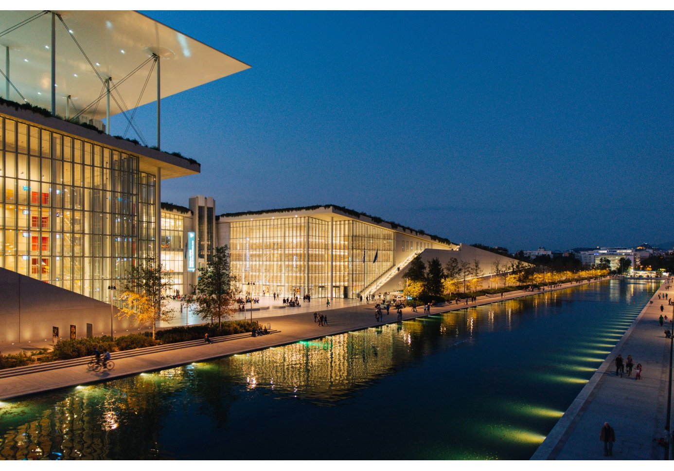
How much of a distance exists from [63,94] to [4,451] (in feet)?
139

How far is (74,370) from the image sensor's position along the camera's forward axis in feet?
72.9

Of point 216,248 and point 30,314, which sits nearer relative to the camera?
point 30,314

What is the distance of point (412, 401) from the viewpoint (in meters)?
18.3

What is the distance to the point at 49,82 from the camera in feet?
139

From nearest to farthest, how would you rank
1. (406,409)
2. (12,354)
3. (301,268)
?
(406,409), (12,354), (301,268)

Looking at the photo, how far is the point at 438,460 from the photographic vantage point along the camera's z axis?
1280 cm

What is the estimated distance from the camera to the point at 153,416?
1622cm

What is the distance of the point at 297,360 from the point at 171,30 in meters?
27.1

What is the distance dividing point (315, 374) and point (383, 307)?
29946 millimetres

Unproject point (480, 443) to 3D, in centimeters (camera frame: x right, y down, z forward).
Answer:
(462, 671, 1410)

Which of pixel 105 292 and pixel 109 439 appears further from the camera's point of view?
pixel 105 292

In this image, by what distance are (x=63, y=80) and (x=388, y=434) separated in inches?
1739

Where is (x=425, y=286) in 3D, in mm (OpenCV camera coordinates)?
(11896, 6849, 59062)

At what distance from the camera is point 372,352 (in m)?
28.1

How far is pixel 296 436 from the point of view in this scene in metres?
14.5

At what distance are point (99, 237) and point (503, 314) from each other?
41.4 metres

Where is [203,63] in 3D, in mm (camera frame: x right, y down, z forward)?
(-12131, -15635, 39969)

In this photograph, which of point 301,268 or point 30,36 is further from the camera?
point 301,268

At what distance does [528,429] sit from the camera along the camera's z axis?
15281mm

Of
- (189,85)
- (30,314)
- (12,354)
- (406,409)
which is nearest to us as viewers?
(406,409)

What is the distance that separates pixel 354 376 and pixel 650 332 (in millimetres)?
26665

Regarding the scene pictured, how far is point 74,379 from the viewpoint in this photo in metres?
20.5
